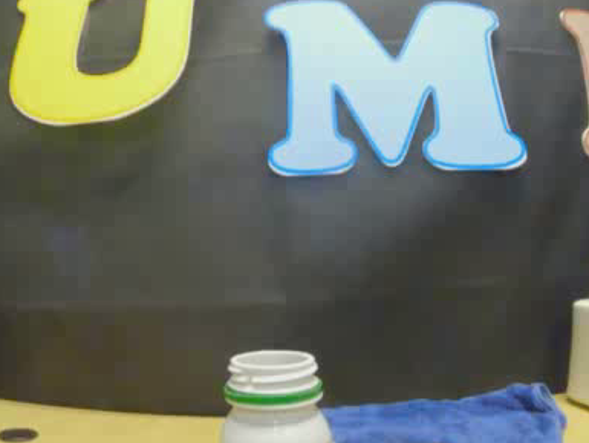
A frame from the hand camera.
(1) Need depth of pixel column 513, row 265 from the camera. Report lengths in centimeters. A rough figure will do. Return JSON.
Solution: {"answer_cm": 64}
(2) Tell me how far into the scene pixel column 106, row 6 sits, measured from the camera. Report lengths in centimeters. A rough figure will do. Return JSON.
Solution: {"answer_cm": 66}
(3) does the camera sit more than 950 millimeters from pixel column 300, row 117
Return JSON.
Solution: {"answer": false}
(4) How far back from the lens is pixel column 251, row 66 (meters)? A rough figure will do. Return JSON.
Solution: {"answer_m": 0.65}
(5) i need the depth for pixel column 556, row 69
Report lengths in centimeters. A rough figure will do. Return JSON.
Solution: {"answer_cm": 67}
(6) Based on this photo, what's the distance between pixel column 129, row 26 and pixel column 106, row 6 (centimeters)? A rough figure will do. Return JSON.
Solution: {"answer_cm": 7}
